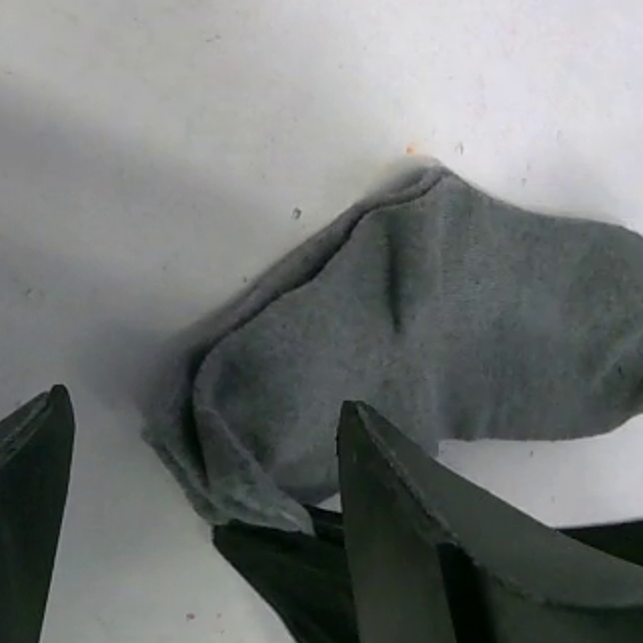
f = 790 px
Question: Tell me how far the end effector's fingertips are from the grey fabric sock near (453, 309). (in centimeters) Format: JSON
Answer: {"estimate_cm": 13.4}

